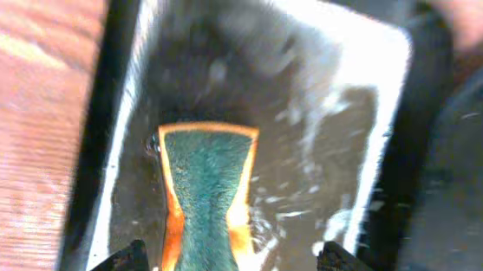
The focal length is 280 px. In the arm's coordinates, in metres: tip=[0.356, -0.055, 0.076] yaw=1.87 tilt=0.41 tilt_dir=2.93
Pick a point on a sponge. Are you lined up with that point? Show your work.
Sponge: at (207, 148)
Spot straight below the gripper: (211, 210)
Error right in the image ≈ -0.002 m
Error up in the image ≈ 0.033 m
Image right, in the arm's axes = (cos(yaw), sin(yaw)) = (cos(1.87), sin(1.87)) = (-0.295, 0.956)
Image up, in the arm's axes = (-sin(yaw), cos(yaw)) = (-0.956, -0.295)
Move = error right * image right + error up * image up = -0.002 * (-0.295, 0.956) + 0.033 * (-0.956, -0.295) = (-0.031, -0.012) m
Goal = tip + move = (0.356, -0.055) + (-0.031, -0.012) = (0.325, -0.067) m
Length of the move = sqrt((-0.031)^2 + (-0.012)^2) = 0.033 m
Lined up (within 0.02 m)? 0.033 >= 0.02, so no
